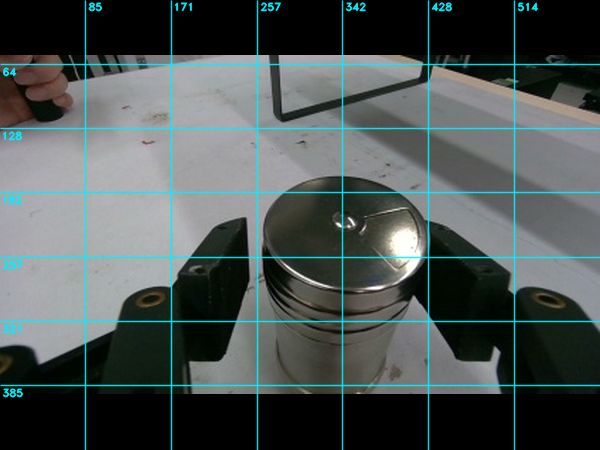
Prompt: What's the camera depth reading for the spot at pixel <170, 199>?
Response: 21.1 cm from the camera.

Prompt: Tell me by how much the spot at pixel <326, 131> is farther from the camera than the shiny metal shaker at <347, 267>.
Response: 21.5 cm, approximately.

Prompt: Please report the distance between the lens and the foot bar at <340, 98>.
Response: Looks like 33.2 cm.

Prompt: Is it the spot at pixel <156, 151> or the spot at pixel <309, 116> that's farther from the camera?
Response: The spot at pixel <309, 116> lies farther out.

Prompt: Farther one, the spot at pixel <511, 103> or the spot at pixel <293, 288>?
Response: That's the spot at pixel <511, 103>.

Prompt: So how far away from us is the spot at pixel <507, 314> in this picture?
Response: About 6.7 cm.

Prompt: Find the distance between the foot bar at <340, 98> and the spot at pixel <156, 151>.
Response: Roughly 19.6 cm.

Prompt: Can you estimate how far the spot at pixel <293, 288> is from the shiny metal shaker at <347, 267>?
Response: They're about 1.2 cm apart.

